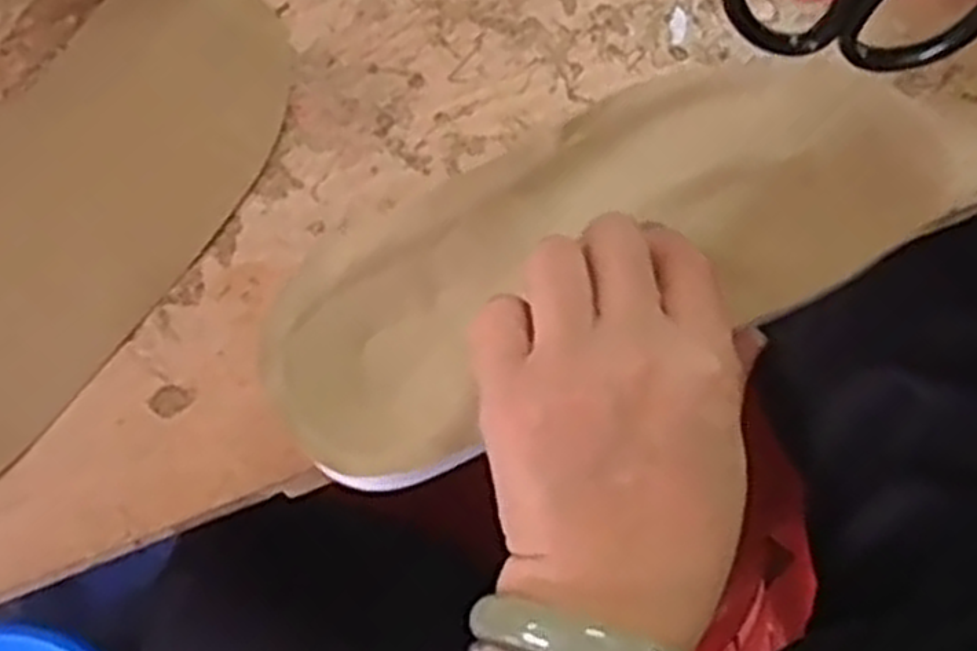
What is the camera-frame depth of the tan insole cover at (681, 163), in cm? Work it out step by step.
Edges: (278, 407), (921, 105)
Real size across the line of sight ~ 25.5 cm
Size in pixels = sqrt((921 - 278)**2 + (407 - 105)**2) = 710 px
Focal length ~ 1080 px
Distance from the camera = focal length * real size / size in pixels = 1080 * 25.5 / 710 = 38.8 cm
